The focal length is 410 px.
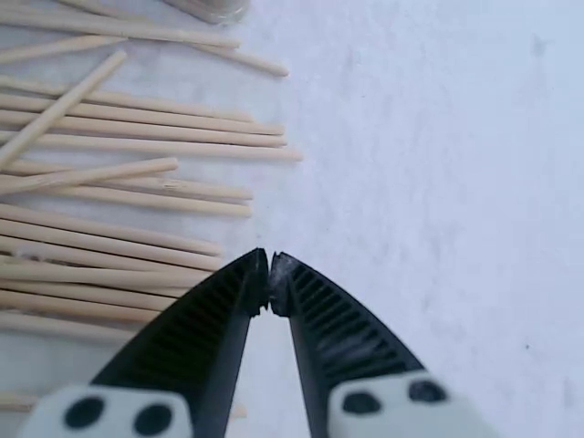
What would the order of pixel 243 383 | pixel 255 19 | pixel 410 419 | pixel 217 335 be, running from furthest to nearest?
pixel 255 19
pixel 243 383
pixel 217 335
pixel 410 419

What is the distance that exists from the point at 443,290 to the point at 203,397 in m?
0.167

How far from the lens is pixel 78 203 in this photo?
0.584 ft

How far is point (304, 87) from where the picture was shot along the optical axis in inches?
9.09

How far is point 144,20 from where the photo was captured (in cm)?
20.3

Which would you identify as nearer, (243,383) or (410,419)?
(410,419)

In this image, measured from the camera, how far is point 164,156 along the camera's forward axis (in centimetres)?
19.6

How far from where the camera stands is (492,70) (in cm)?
28.2

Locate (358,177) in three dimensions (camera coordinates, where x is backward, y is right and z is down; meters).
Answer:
(-0.224, 0.038, -0.019)

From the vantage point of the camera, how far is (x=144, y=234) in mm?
181

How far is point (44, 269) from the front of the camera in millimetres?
165

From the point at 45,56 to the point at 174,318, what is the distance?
0.511ft

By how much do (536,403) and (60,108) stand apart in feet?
0.887

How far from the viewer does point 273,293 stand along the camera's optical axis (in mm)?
128

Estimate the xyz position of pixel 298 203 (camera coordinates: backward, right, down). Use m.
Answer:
(-0.209, 0.006, -0.005)

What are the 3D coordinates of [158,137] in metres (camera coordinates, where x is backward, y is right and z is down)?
(-0.198, -0.061, -0.036)

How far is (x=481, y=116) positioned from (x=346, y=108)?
94 millimetres

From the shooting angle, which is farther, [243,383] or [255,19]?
[255,19]

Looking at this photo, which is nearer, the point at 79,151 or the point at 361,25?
the point at 79,151

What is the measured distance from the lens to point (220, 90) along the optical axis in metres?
0.215

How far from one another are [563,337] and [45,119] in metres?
0.285

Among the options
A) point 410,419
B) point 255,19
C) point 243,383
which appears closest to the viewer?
point 410,419

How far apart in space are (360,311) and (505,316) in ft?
0.509
